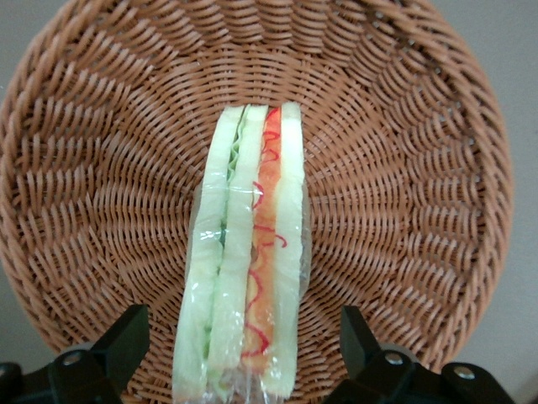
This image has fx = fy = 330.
**Question:** Work out how much the end effector should move sideways and vertically to point at the basket at column 403, row 168.
**Answer:** 3.9 inches right, 2.7 inches up

**Question:** Could you estimate how far the basket at column 403, row 168 is from the camera?
**Answer:** 8.5 inches

